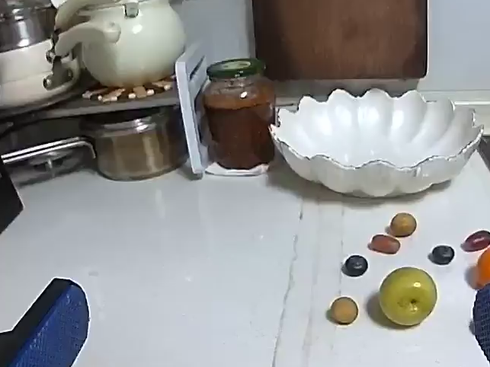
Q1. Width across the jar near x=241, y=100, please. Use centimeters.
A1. About 9.5 centimeters

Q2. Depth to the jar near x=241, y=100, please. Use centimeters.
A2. About 62.5 centimeters

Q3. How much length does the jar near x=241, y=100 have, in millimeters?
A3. About 154 millimeters

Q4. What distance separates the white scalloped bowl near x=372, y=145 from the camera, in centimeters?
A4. About 70.0 centimeters

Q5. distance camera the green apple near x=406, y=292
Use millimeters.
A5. About 348 millimeters

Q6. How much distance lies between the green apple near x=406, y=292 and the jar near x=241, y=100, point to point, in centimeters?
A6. About 36.2 centimeters

